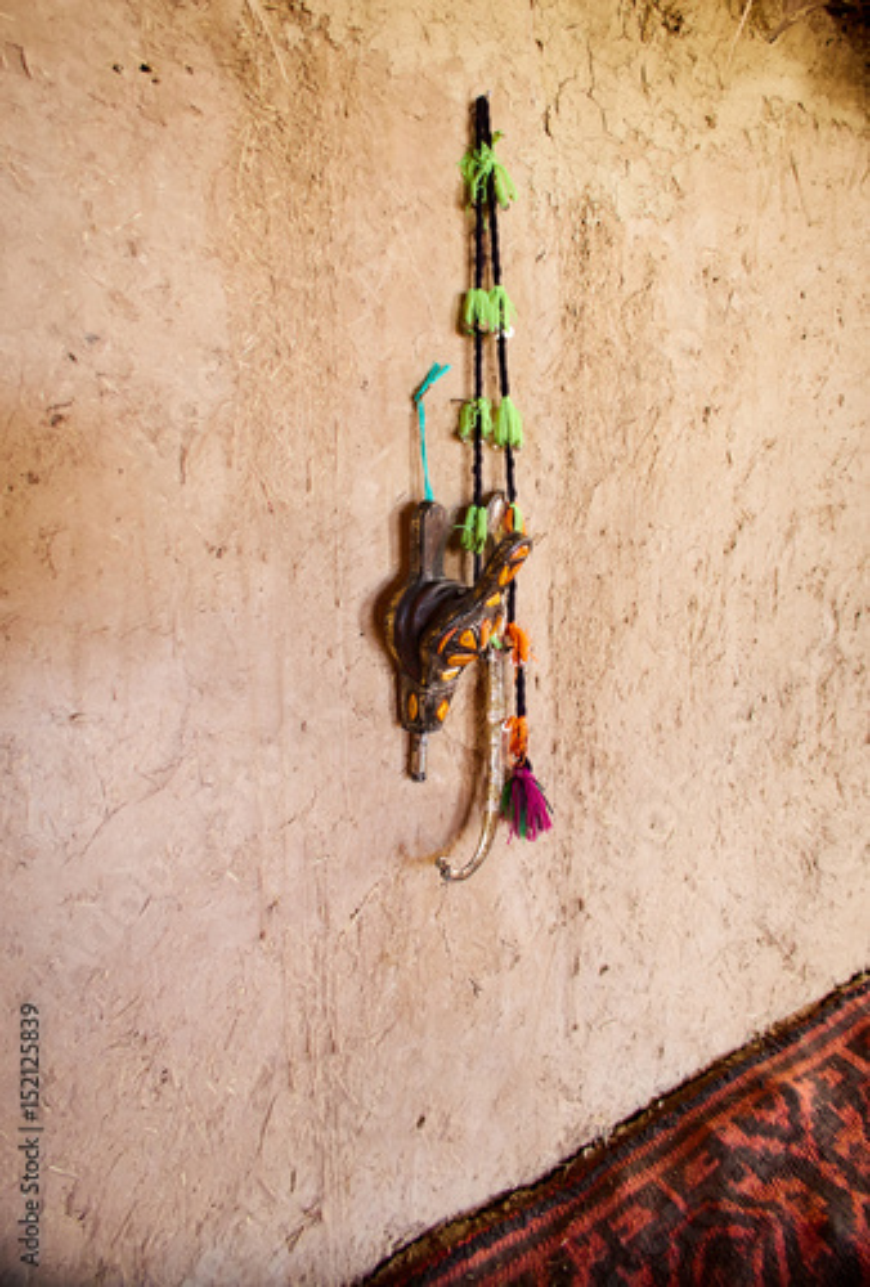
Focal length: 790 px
- gripper opening for the purple tassel @ (526, 804): 60 millimetres
- estimated depth of the hanging strap @ (420, 420): 975 millimetres
- greater longest dimension the hanging strap @ (420, 420) vs the purple tassel @ (526, 804): the hanging strap
